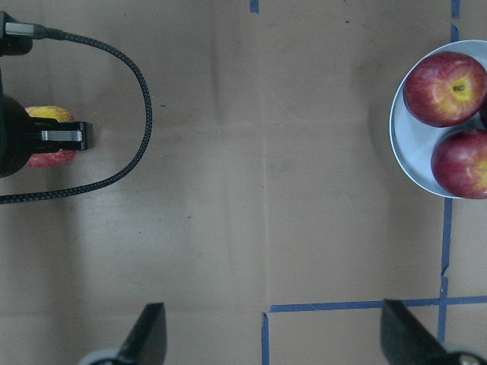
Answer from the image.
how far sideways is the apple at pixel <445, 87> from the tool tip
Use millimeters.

That's 189 mm to the right.

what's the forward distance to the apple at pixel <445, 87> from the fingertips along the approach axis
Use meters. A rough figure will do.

0.21 m or so.

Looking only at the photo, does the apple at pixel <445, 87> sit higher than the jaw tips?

Yes.

